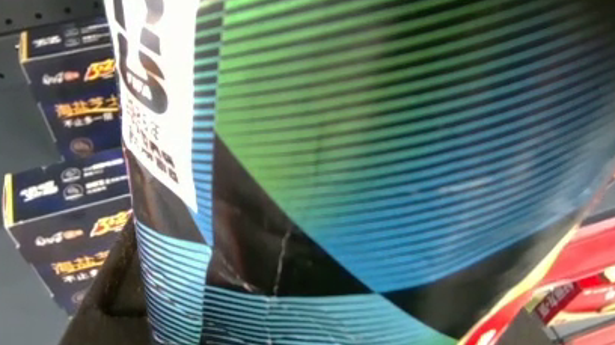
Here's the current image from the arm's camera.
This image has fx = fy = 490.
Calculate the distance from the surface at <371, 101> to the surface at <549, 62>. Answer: roughly 1.4 centimeters
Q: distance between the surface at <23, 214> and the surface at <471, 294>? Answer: roughly 23.1 centimeters
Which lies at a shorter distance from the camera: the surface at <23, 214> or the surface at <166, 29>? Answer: the surface at <166, 29>
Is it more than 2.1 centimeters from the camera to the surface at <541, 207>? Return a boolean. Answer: true
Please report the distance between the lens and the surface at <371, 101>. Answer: roughly 4.2 centimeters
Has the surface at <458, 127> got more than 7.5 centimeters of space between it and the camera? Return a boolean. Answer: false
